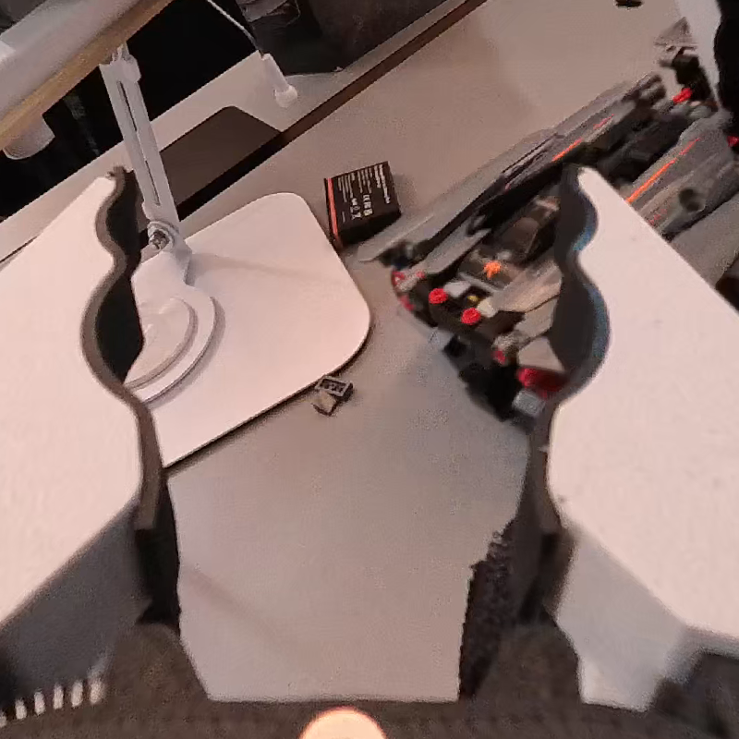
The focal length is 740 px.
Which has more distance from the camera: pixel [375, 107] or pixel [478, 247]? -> Pixel [375, 107], by depth.
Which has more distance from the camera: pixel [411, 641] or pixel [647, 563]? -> Pixel [411, 641], by depth.
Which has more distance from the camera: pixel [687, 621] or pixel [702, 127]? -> Pixel [702, 127], by depth.
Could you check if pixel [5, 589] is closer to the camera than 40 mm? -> no
